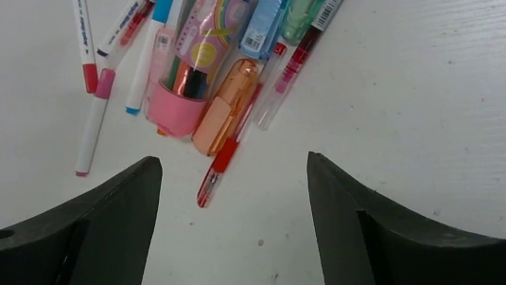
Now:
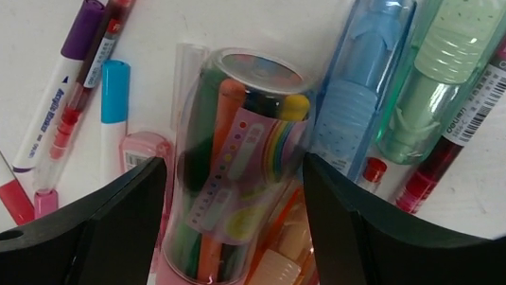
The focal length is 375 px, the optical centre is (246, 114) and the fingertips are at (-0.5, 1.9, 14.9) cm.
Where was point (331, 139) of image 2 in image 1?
[257, 23]
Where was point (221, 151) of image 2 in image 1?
[197, 4]
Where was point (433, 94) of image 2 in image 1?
out of view
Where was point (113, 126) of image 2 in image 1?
[156, 23]
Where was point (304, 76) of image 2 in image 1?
out of view
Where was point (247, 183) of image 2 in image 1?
[205, 25]
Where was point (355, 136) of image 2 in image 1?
[268, 21]
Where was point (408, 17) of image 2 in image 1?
out of view
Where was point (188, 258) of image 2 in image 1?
[169, 75]
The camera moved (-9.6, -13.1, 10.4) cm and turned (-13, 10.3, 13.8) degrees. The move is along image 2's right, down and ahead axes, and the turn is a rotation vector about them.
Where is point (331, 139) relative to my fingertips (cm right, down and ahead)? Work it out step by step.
Same point in image 1: (257, 23)
Lens distortion: small
Without the rotation = (257, 23) rotated by (13, -10.3, -13.8) degrees = (152, -67)
Shift in y = -67 - 139 = -206 px
Pixels from centre = -67 - 114 = -181 px
Depth = (focal length · move down - pixels from centre · move ahead) / shift = (375 · (-13.1) - (-181) · 10.4) / (-206) = (-4912.5 - (-1882.4)) / (-206) = -3030.1 / (-206) = 14.7 cm
Right of the camera = (x - centre x) · depth / focal length = (331 - 246) · 14.7 / 375 = 3.3 cm
Down from the camera = (y - centre y) · depth / focal length = (139 - 114) · 14.7 / 375 = 1.0 cm
Offset = (right, down, depth) - fingertips = (3.3, 1.0, 14.7) - (-0.5, 1.9, 14.9) = (3.8, -0.9, -0.2) cm
Is that point where the fingertips would close? maybe
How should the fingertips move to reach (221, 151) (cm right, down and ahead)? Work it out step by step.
Same point in image 1: (197, 4)
Lens distortion: small
Without the rotation = (197, 4) rotated by (13, -10.3, -13.8) degrees = (77, -78)
Shift in y = -78 - 151 = -229 px
Pixels from centre = -78 - 114 = -192 px
Depth = (focal length · move down - pixels from centre · move ahead) / shift = (375 · (-13.1) - (-192) · 10.4) / (-229) = (-4912.5 - (-1996.8)) / (-229) = -2915.7 / (-229) = 12.7 cm
Right of the camera = (x - centre x) · depth / focal length = (221 - 246) · 12.7 / 375 = -0.8 cm
Down from the camera = (y - centre y) · depth / focal length = (151 - 114) · 12.7 / 375 = 1.3 cm
Offset = (right, down, depth) - fingertips = (-0.8, 1.3, 12.7) - (-0.5, 1.9, 14.9) = (-0.3, -0.6, -2.2) cm
Is that point where the fingertips would close? no
